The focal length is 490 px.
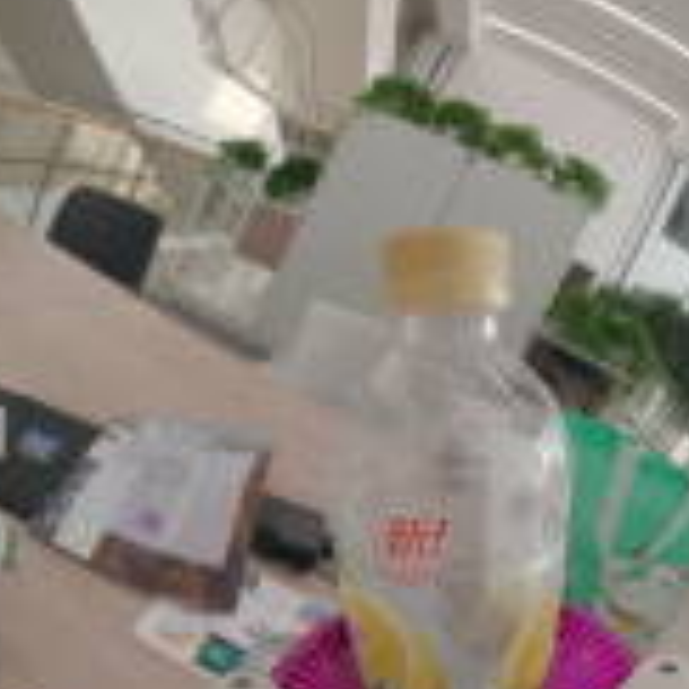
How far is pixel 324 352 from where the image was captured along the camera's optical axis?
1.041 meters

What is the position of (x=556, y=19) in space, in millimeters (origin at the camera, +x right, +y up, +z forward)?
(2936, 5341, 6060)

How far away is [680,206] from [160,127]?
23.671ft

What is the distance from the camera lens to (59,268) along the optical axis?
1021 mm

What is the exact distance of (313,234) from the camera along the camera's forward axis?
3.046 metres

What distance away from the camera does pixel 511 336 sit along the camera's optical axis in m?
2.809

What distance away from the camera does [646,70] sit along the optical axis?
5912 millimetres

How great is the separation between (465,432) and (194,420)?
613 mm

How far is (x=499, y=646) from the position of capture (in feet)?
0.275

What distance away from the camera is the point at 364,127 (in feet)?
9.450

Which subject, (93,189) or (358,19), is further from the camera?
(358,19)

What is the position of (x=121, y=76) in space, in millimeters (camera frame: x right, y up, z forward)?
(-1977, 2235, 3286)

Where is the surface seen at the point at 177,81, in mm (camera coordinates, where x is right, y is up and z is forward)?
(-1722, 2514, 4027)

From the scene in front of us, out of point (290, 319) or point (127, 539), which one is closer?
point (127, 539)

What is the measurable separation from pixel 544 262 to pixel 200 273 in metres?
2.668

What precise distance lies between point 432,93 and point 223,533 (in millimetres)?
3086

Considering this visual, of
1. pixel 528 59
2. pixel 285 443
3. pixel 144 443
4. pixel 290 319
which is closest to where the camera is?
pixel 144 443

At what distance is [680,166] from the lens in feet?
20.504

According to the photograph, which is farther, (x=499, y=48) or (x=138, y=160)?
(x=499, y=48)

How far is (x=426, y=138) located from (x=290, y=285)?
1.226 metres

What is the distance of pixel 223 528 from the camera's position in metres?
0.447

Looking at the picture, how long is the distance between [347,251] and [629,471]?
2647 millimetres

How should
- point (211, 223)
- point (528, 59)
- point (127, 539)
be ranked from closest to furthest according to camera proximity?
point (127, 539)
point (211, 223)
point (528, 59)
